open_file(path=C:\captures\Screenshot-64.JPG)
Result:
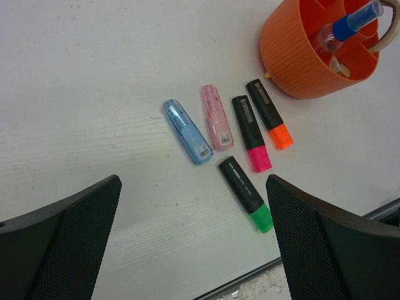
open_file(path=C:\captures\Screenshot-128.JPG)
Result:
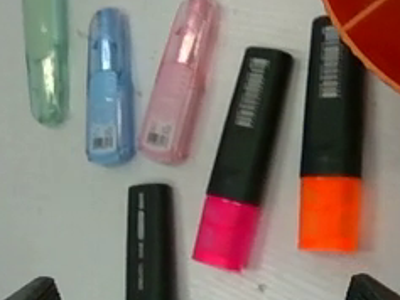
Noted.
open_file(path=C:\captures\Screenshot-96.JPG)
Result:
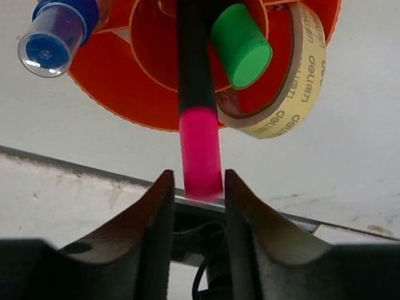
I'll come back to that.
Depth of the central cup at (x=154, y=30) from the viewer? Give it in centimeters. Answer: 19.3 cm
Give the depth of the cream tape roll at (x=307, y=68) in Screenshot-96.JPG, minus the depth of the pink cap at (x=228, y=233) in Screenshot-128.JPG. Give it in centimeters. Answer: -13.7 cm
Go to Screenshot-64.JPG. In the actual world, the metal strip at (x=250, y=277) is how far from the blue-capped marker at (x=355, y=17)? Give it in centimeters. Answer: 31.1 cm
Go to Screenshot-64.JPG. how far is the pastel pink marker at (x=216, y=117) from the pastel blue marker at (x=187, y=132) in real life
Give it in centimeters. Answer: 4.5 cm
